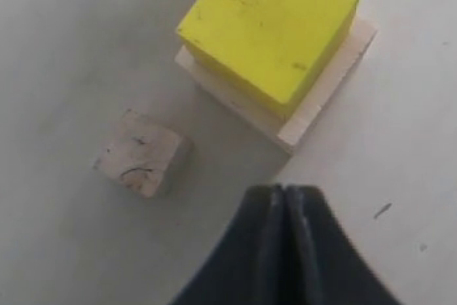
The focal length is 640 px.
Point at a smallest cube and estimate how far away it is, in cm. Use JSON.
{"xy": [144, 153], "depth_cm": 37.2}
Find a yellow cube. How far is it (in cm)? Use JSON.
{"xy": [269, 20], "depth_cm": 28.2}
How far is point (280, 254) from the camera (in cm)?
9.5
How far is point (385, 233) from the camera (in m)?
0.40
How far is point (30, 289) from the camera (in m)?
0.40
